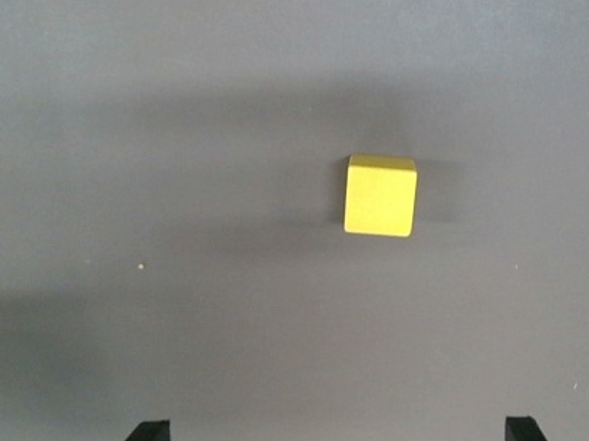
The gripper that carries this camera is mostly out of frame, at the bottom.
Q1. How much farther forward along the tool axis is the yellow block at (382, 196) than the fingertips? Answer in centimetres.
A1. 25.7

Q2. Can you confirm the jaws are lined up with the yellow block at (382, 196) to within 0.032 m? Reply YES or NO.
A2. NO

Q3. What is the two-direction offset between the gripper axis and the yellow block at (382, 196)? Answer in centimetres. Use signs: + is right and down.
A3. [1.8, -5.0]

